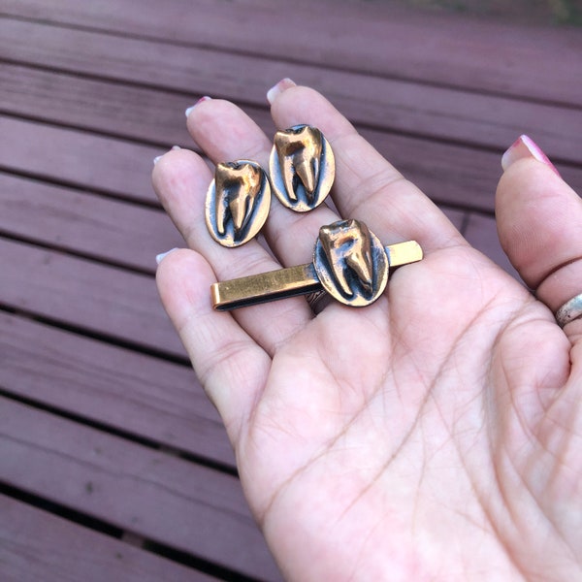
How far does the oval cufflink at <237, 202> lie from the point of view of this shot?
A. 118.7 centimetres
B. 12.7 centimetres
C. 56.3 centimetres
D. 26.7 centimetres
D

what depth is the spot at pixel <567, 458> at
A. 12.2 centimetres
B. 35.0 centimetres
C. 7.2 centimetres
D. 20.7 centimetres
D

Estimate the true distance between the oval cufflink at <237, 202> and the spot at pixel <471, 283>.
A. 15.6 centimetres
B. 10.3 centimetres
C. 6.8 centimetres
C

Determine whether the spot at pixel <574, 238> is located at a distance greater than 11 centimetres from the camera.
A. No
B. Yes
B

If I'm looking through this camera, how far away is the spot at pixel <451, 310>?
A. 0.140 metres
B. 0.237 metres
B

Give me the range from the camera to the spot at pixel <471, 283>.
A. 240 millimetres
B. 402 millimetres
A

